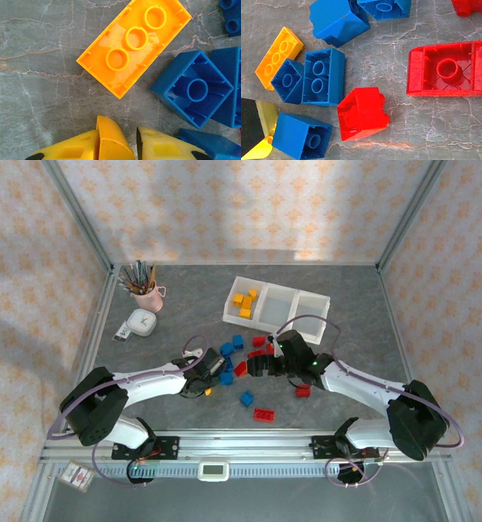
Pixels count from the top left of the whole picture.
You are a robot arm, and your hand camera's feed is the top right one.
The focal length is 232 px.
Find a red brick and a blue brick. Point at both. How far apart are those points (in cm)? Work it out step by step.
Red brick: pixel (360, 114), depth ≈ 16.0 cm
Blue brick: pixel (301, 136), depth ≈ 19.1 cm
Offset in the image plane ≈ 5.3 cm
Depth offset = 19.1 - 16.0 = 3.1 cm
Total distance = √(offset in the image plane² + depth offset²) = √(5.3² + 3.1²) = 6.1 cm
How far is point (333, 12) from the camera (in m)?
0.189
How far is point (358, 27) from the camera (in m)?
0.201
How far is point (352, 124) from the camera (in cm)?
18.6
